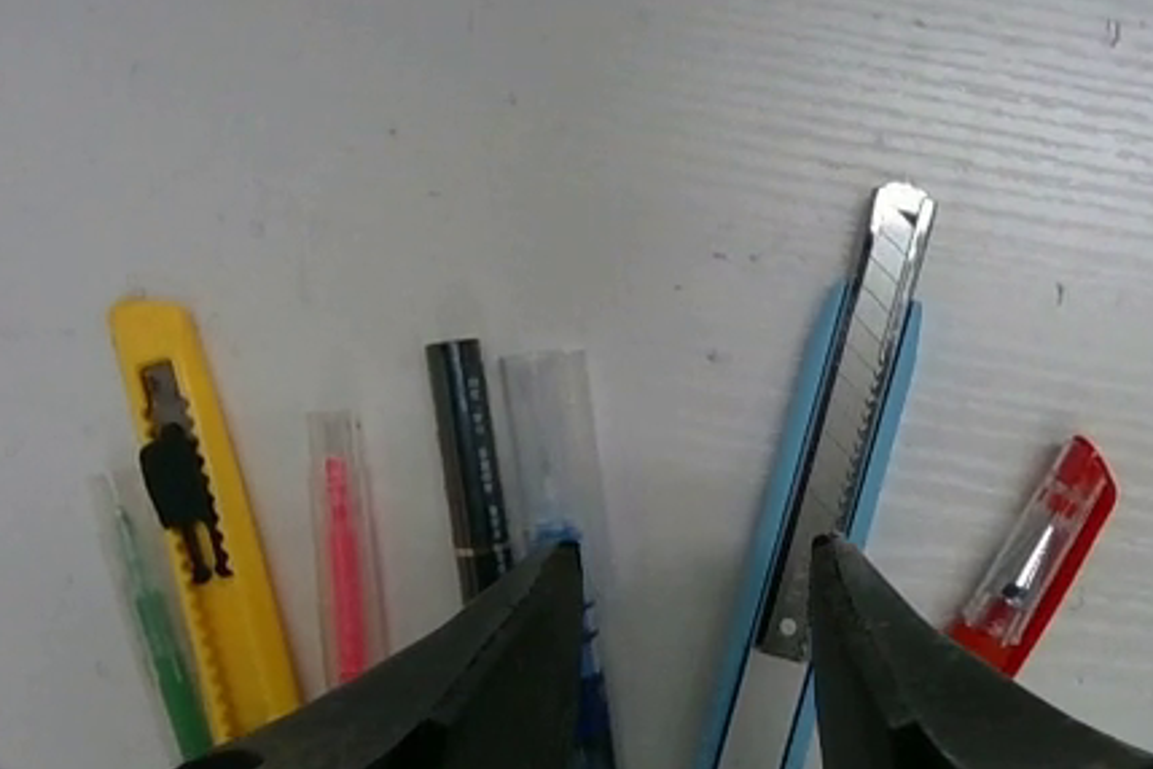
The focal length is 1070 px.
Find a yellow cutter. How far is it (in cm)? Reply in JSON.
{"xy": [186, 461], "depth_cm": 18.1}
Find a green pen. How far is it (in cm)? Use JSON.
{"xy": [146, 603], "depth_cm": 18.9}
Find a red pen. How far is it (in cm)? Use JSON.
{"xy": [1001, 627], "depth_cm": 17.9}
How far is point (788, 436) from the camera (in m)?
0.181
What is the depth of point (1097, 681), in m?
0.185
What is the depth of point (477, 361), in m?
0.181
